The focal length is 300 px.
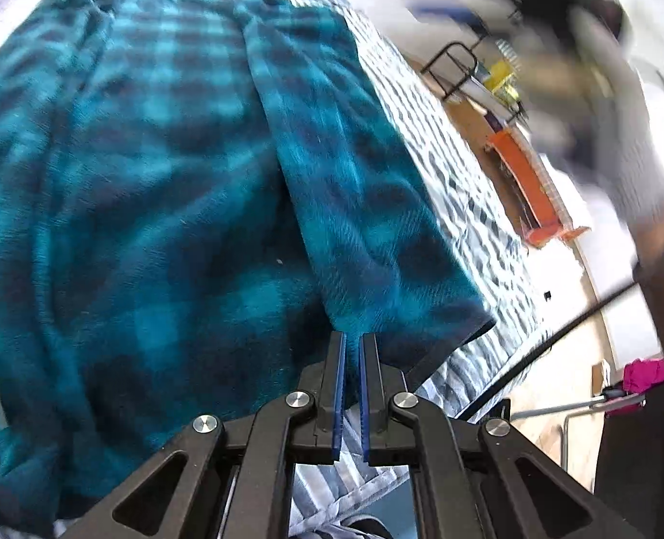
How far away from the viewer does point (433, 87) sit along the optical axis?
160.5 centimetres

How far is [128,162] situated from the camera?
0.452 feet

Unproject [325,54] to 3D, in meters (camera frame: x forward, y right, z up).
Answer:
(0.286, -0.012, 0.257)

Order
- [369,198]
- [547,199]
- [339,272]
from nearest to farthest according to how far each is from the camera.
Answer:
[339,272] → [369,198] → [547,199]

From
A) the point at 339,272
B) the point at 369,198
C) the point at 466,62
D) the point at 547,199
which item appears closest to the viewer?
the point at 339,272

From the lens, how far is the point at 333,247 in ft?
0.554

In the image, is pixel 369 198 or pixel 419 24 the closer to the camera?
pixel 369 198

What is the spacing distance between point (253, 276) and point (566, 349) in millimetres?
1985

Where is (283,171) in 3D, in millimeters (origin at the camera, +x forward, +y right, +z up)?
(181, -32, 63)

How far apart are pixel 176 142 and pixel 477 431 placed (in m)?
0.215

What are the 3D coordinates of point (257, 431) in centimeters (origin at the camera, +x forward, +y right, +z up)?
(7.1, -2.1, -4.4)

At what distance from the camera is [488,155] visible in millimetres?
1502

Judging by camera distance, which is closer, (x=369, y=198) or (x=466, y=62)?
(x=369, y=198)

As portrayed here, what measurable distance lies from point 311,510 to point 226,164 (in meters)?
0.203

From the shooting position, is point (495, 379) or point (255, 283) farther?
point (495, 379)

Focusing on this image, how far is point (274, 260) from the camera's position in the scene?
0.543ft

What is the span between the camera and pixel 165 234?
0.132m

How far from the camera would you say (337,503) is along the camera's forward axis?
0.120 m

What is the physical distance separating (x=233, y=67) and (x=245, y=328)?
0.803ft

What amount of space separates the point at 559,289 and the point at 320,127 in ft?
6.401

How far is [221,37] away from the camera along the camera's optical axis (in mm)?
246

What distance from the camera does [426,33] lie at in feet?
5.020

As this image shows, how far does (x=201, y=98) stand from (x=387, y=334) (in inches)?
8.75
